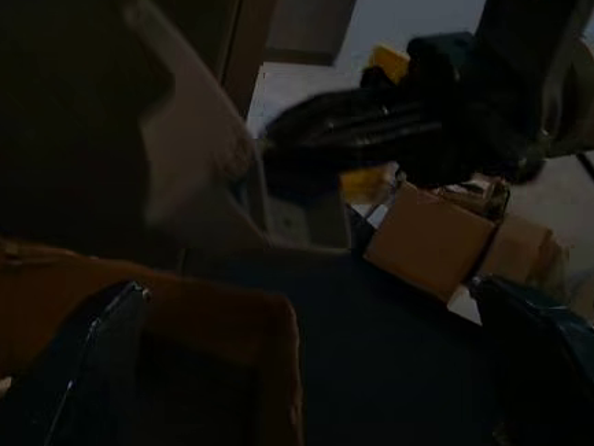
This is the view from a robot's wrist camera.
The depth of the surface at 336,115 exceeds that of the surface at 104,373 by 14 centimeters.
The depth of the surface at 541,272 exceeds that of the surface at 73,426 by 117 centimeters.
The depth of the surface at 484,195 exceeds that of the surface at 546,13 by 101 centimeters.
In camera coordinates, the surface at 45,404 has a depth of 7 centimeters.
